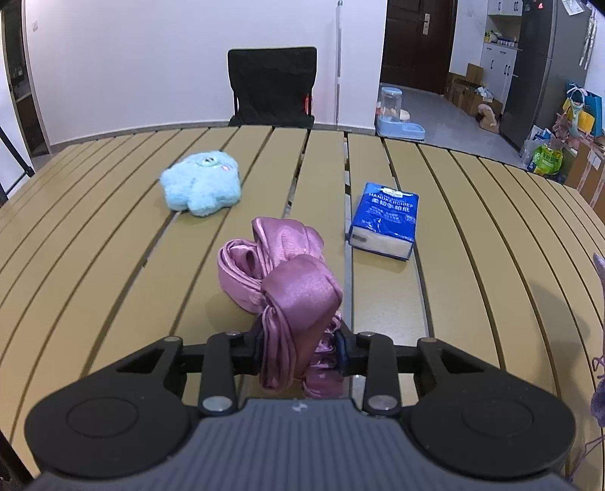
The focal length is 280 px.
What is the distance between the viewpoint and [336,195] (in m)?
0.298

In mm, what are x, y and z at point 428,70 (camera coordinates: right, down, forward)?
(1703, -2437, 2913)

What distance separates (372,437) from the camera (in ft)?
0.156

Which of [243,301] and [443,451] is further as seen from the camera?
[243,301]

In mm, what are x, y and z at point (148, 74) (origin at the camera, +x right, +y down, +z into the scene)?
(-993, -1164, 1365)

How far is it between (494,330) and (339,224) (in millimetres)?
168

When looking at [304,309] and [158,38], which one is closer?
[304,309]

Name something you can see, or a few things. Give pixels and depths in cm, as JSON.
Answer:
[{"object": "light-blue plush toy", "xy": [202, 183], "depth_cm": 26.8}, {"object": "blue tissue pack", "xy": [384, 221], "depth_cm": 22.8}, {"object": "slatted tan counter", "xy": [473, 234], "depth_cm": 25.9}, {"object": "pink satin cloth", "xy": [282, 272], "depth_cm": 12.3}]

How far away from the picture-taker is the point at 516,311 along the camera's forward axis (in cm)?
19.0

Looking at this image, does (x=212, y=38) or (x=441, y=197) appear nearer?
(x=441, y=197)

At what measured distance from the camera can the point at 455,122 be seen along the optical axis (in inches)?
89.50

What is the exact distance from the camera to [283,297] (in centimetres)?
11.5

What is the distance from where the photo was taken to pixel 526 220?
285 millimetres

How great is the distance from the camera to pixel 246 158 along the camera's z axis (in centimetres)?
36.2

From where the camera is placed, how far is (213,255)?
233mm

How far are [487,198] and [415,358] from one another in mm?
326

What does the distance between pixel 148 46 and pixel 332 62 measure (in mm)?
1161

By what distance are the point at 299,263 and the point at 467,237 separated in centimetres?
21.8
